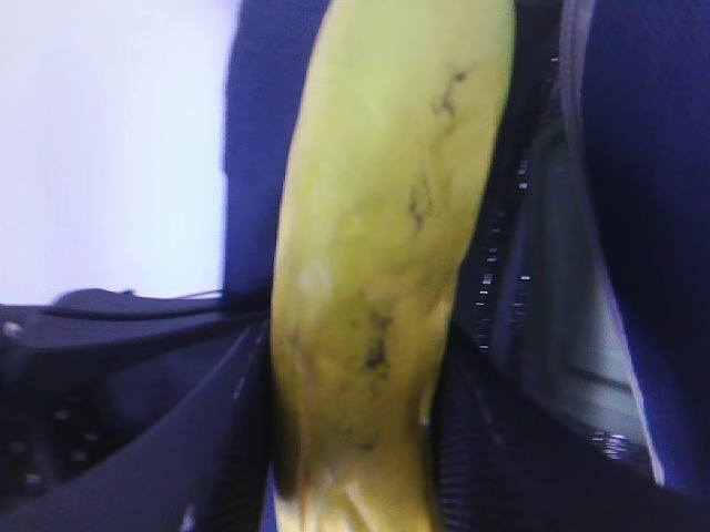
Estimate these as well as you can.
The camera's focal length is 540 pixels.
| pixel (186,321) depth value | 0.150 meters |
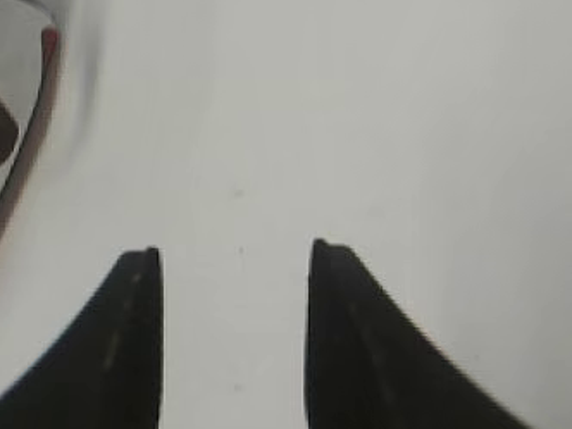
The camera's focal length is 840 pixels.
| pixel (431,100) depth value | 0.400 meters |
